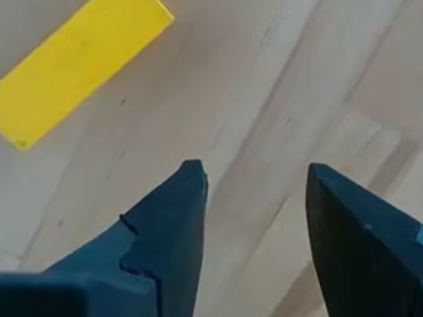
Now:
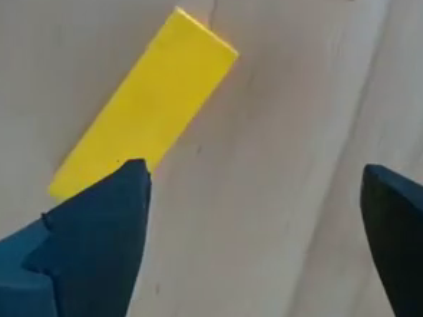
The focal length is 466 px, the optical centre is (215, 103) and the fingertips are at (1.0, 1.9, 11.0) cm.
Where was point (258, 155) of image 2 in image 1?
[174, 117]
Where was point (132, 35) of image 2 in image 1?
out of view
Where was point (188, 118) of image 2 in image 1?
[117, 67]
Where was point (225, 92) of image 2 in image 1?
[156, 53]
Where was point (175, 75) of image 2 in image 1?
[113, 26]
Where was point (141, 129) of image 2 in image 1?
[71, 69]
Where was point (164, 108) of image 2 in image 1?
[96, 53]
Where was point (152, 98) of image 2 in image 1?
[88, 42]
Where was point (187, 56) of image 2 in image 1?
[127, 12]
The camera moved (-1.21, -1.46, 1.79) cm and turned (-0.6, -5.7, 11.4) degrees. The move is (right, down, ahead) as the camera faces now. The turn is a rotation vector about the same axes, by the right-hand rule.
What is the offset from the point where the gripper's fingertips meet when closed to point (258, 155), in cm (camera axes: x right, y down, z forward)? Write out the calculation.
Match in image 1: (174, 117)
Lens distortion: small
Without the rotation = (174, 117) rotated by (0.6, 5.7, -11.4) degrees = (223, 115)
Disparity in y = 115 - 155 = -40 px
Pixels from centre = 115 - 103 = 12 px
Depth = (focal length * move down - pixels from centre * move ahead) / disparity = (466 * (-1.46) - 12 * 1.79) / (-40) = (-680.36 - 21.48) / (-40) = -701.84 / (-40) = 17.5 cm
Right of the camera = (x - centre x) * depth / focal length = (258 - 215) * 17.5 / 466 = 1.6 cm
Down from the camera = (y - centre y) * depth / focal length = (155 - 103) * 17.5 / 466 = 2.0 cm
From the fingertips = (right, down, depth) - fingertips = (1.6, 2.0, 17.5) - (1.0, 1.9, 11.0) = (0.6, 0.1, 6.5) cm
Would closing now pinch that exact spot? no
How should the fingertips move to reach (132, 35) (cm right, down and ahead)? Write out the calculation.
Match in image 1: out of view, so can't triangulate
Depth ~ 16.2 cm
Right of the camera = (x - centre x) * depth / focal length = (132 - 215) * 16.2 / 466 = -2.9 cm
Down from the camera = (y - centre y) * depth / focal length = (35 - 103) * 16.2 / 466 = -2.4 cm
From the fingertips = (right, down, depth) - fingertips = (-2.9, -2.4, 16.2) - (1.0, 1.9, 11.0) = (-3.9, -4.3, 5.2) cm
Would closing now pinch that exact spot? no
